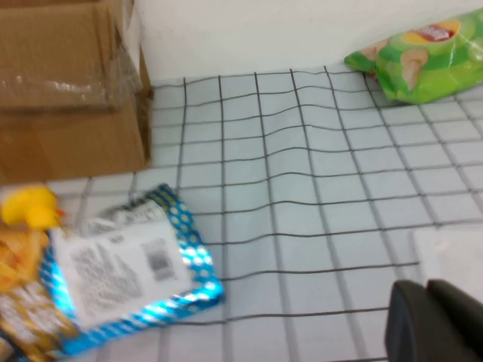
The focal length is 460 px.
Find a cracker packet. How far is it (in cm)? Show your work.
Location: (425, 64)
Endpoints: (412, 30), (433, 99)
Span in the image = √((433 - 412)² + (99 - 30)²) = 72 px
Actual span ≈ 8.7 cm
Distance = focal length · actual span / span in the image = 460 · 8.7 / 72 = 55.6 cm
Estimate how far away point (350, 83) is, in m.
0.601
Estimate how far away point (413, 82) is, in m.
0.537
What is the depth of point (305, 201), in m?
0.447
